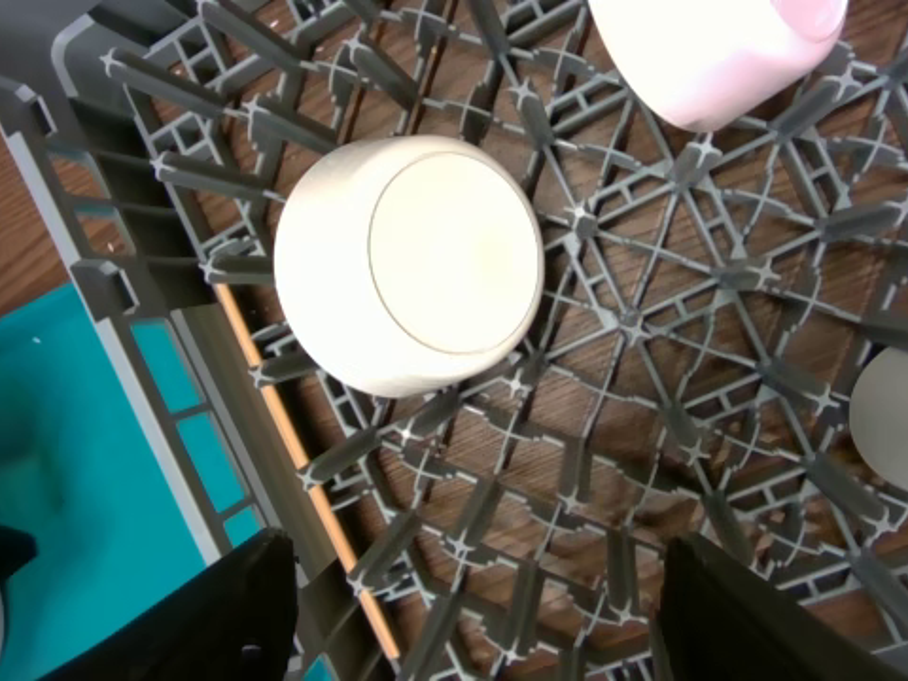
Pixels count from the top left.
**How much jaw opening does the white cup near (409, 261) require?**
Around 11.2 cm, I'd say.

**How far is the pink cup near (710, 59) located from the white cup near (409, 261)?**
Best guess: 12.8 cm.

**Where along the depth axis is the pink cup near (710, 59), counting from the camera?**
The depth is 21.3 cm.

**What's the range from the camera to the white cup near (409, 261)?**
It's about 23.3 cm away.

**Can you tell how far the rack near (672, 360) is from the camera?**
Its depth is about 31.9 cm.

